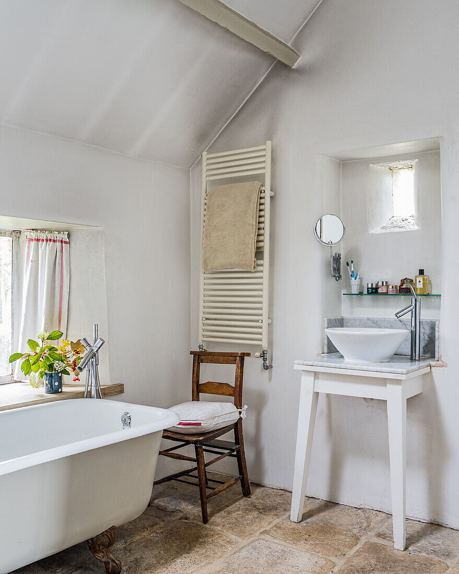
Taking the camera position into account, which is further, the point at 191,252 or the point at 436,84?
the point at 191,252

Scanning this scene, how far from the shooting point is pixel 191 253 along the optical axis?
3621 mm

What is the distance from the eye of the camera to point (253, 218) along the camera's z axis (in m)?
3.13

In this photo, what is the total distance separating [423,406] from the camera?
8.89 feet

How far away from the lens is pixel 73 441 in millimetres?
2645

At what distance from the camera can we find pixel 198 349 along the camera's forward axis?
343 cm

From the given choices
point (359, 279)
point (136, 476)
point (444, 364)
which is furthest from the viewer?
point (359, 279)

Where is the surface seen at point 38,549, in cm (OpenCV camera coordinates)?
(-69, 95, 188)

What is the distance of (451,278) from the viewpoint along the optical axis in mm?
2629

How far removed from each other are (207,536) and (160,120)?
230 cm

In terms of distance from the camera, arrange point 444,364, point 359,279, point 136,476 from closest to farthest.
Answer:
point 136,476, point 444,364, point 359,279

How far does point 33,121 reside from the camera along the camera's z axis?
8.55ft

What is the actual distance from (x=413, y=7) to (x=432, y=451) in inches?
91.4

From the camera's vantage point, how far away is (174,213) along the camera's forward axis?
349 centimetres

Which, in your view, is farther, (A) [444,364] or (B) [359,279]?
(B) [359,279]

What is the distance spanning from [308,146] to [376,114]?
0.43 m

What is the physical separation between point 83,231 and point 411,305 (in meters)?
1.89

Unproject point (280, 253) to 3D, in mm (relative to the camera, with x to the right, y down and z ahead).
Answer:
(316, -205, 3225)

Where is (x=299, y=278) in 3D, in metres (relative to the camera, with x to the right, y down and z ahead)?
(0.42, -0.05, 3.14)

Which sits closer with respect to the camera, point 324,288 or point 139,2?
point 139,2

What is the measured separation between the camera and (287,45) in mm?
3078

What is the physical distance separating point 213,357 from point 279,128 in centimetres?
148

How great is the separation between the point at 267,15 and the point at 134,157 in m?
1.11
